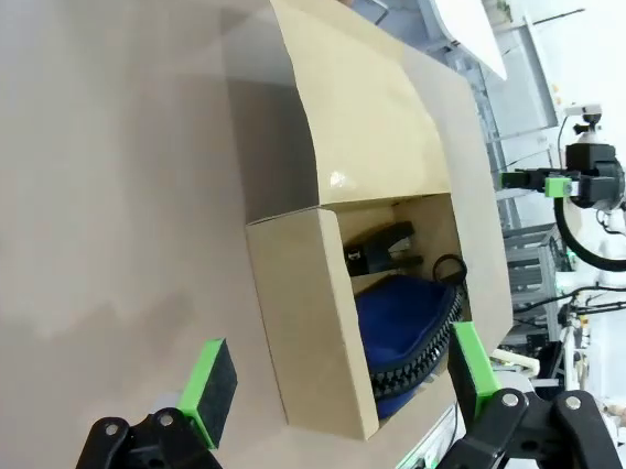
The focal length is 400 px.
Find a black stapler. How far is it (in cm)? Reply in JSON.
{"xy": [380, 251], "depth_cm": 42.7}
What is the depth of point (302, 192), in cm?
38.3
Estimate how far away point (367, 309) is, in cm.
38.5
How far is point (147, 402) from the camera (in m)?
0.234
